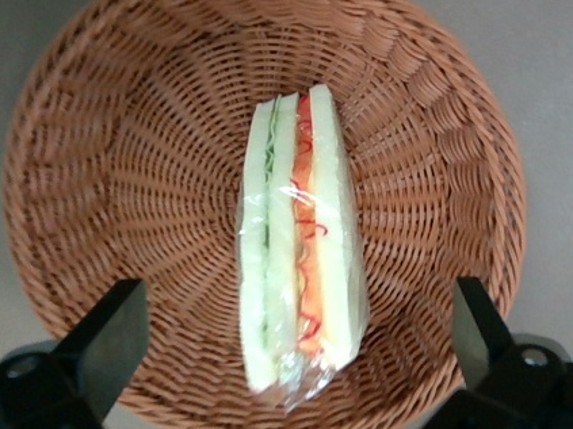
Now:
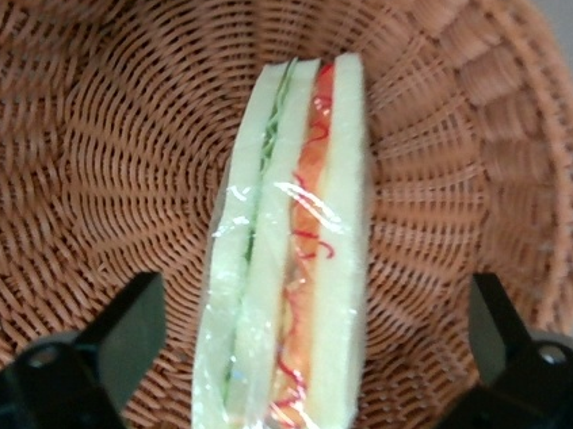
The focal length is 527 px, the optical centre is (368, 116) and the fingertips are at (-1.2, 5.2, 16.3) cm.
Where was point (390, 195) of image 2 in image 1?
[371, 188]
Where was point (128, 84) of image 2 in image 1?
[154, 136]
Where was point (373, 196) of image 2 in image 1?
[357, 191]
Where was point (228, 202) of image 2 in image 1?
[246, 208]
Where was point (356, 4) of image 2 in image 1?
[320, 46]
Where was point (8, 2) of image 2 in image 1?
[59, 89]
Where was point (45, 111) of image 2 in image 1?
[92, 168]
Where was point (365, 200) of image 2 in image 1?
[348, 192]
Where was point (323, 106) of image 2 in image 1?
[305, 127]
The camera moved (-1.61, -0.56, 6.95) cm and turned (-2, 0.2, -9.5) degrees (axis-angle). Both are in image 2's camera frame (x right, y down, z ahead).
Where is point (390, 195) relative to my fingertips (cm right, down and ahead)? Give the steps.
In image 1: (371, 188)
Lens distortion: small
With the camera's turn undone = (371, 188) rotated by (2, -0.2, 9.5) degrees = (359, 169)
Shift in x = 359 - 390 = -31 px
Pixels from centre = 359 - 368 = -9 px
Depth = (focal length * move right - pixels from centre * move ahead) / shift = (527 * (-1.61) - (-9) * 6.95) / (-31) = (-848.47 - (-62.55)) / (-31) = -785.92 / (-31) = 25.4 cm
Right of the camera = (x - centre x) * depth / focal length = (390 - 368) * 25.4 / 527 = 1.1 cm
Down from the camera = (y - centre y) * depth / focal length = (195 - 116) * 25.4 / 527 = 3.8 cm
Offset = (right, down, depth) - fingertips = (1.1, 3.8, 25.4) - (-1.2, 5.2, 16.3) = (2.3, -1.4, 9.1) cm
Is that point where the fingertips would close? no
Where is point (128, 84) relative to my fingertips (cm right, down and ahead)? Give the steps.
In image 1: (154, 136)
Lens distortion: small
With the camera's turn undone = (154, 136) rotated by (2, -0.2, 9.5) degrees = (153, 82)
Shift in x = 153 - 128 = 25 px
Pixels from centre = 153 - 368 = -215 px
Depth = (focal length * move right - pixels from centre * move ahead) / shift = (527 * (-1.61) - (-215) * 6.95) / 25 = (-848.47 - (-1494.25)) / 25 = 645.78 / 25 = 25.8 cm
Right of the camera = (x - centre x) * depth / focal length = (128 - 368) * 25.8 / 527 = -11.7 cm
Down from the camera = (y - centre y) * depth / focal length = (84 - 116) * 25.8 / 527 = -1.6 cm
Offset = (right, down, depth) - fingertips = (-11.7, -1.6, 25.8) - (-1.2, 5.2, 16.3) = (-10.5, -6.8, 9.5) cm
Is that point where the fingertips would close? no
